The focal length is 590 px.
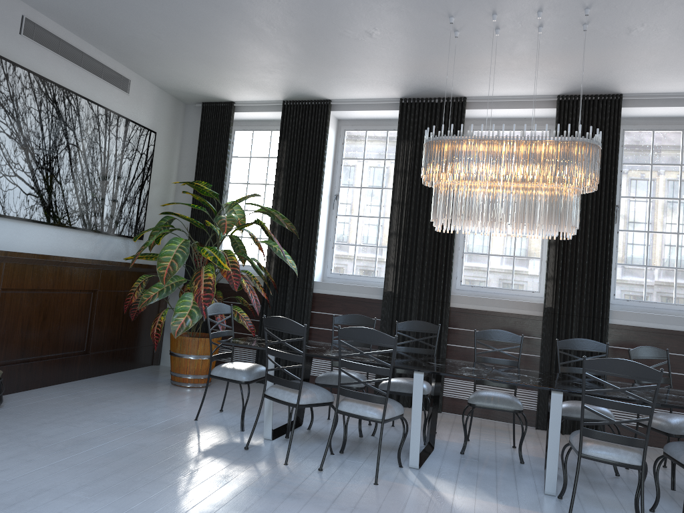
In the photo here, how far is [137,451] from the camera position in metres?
3.87

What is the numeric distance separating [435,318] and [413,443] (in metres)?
2.23

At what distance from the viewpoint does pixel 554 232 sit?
4312mm

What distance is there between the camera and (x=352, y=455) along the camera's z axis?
168 inches

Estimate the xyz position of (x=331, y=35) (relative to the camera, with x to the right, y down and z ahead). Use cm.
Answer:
(-9, -168, 505)

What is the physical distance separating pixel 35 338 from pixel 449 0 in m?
4.58

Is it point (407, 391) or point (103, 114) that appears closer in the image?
point (407, 391)

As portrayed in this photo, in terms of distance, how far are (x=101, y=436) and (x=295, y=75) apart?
3.85m

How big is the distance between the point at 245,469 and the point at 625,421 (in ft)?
7.43

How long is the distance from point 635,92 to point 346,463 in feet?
14.3

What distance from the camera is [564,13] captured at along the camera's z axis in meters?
4.27

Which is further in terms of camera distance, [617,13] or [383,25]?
[383,25]

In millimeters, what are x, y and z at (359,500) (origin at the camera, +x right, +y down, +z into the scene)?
(97, 1528, 3376)

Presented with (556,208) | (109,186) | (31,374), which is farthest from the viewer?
(109,186)

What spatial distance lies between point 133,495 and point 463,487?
1997 millimetres

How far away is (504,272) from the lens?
6.39 meters

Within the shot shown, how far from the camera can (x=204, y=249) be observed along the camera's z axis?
5841mm

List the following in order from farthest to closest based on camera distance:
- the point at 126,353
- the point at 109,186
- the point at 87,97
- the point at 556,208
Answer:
1. the point at 126,353
2. the point at 109,186
3. the point at 87,97
4. the point at 556,208

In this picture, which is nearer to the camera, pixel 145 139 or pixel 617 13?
pixel 617 13

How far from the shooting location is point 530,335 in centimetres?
589

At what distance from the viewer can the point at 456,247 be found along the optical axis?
6.57 meters

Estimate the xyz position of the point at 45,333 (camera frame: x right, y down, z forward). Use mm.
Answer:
(-2762, 938, 5505)

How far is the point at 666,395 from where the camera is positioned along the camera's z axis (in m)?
3.87
